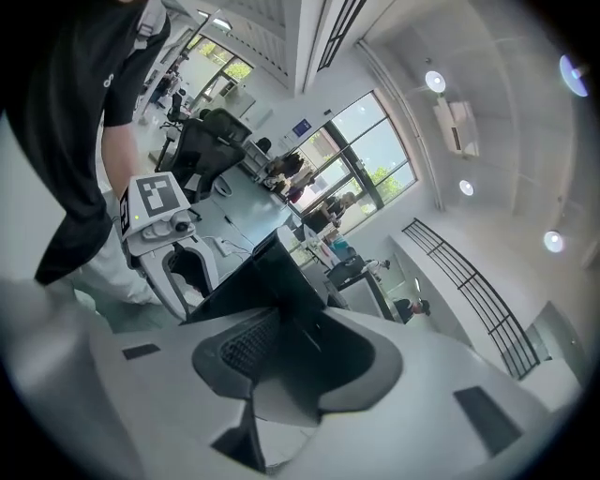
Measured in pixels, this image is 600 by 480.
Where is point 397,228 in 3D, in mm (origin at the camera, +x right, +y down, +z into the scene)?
(3820, -406, 4856)

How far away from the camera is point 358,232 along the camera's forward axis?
4971 mm

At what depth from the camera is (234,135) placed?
31.95 inches

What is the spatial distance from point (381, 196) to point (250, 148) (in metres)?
4.553

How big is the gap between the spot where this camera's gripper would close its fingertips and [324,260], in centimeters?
187.9

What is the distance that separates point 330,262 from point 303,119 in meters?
3.686

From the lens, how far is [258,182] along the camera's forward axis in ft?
12.280

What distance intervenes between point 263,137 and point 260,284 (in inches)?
166.77

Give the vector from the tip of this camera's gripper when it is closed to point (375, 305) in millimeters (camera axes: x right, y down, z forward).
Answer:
(235, 146, 263)

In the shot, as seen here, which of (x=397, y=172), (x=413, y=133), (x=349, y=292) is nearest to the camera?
(x=349, y=292)

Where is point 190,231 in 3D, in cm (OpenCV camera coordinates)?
(-17.4, -1.2, 19.6)

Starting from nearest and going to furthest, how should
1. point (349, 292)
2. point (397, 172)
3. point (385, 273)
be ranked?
point (349, 292) → point (397, 172) → point (385, 273)

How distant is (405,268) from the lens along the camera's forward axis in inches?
191.45

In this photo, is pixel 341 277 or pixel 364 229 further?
pixel 364 229

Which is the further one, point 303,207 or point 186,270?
point 303,207

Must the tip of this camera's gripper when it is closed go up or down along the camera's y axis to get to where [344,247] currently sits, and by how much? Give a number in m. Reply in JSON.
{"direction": "down", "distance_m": 0.183}

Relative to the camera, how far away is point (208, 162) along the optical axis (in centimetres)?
90.8

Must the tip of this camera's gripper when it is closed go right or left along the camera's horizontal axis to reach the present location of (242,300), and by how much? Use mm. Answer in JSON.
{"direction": "left", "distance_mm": 37}

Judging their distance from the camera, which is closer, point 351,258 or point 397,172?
point 351,258

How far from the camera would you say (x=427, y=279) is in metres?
3.341

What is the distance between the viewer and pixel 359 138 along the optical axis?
11.784 ft

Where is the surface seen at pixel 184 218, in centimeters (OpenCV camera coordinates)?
(-16.8, -2.9, 17.4)

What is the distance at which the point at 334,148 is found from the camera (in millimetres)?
3806

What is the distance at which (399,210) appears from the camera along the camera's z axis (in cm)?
452.2

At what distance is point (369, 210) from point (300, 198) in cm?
262.7

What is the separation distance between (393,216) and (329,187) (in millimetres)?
2617

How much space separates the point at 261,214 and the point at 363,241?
3999mm
